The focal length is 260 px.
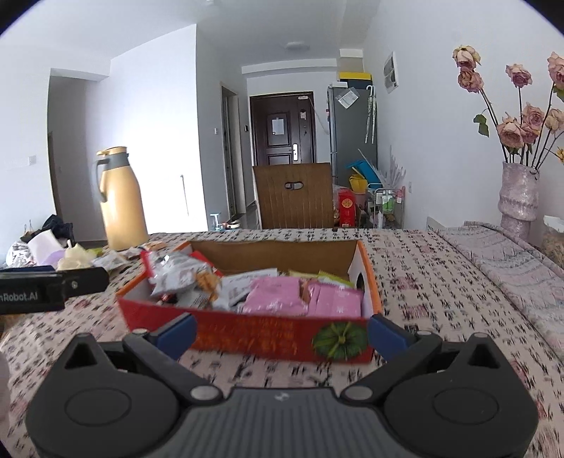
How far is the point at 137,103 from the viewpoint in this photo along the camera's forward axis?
8.024 ft

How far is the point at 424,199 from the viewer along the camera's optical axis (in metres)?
1.544

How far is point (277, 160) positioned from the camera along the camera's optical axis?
4.732m

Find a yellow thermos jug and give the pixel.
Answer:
(121, 200)

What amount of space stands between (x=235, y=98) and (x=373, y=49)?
2369mm

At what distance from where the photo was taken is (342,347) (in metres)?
0.261

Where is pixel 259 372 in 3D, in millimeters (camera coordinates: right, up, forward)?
(-26, -132, 271)

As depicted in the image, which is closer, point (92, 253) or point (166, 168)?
point (92, 253)

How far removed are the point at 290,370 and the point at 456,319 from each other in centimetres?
25.5

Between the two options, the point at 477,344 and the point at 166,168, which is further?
the point at 166,168

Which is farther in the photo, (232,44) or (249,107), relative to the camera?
(249,107)

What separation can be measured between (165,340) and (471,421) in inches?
4.31

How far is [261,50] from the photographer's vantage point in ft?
10.396

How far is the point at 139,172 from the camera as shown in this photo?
9.117ft

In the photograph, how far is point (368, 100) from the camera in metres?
2.607

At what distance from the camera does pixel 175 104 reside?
8.032ft

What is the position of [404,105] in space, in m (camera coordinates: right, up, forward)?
(0.963, 1.186, 1.671)

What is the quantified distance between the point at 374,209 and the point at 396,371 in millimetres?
2158
